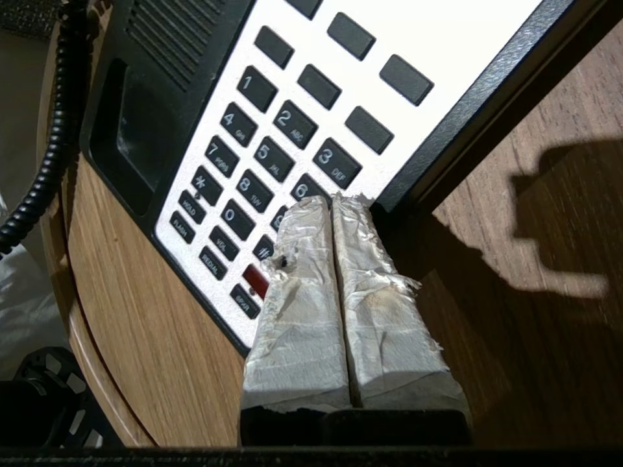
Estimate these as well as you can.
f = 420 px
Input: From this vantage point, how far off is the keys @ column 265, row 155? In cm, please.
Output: About 15.2 cm.
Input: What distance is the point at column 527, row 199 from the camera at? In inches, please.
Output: About 6.0 in.
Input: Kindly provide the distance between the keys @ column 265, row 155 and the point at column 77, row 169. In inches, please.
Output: About 7.3 in.
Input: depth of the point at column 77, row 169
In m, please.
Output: About 0.273 m.
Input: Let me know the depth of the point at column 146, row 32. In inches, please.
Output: About 6.8 in.
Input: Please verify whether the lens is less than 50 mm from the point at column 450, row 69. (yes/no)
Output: No.
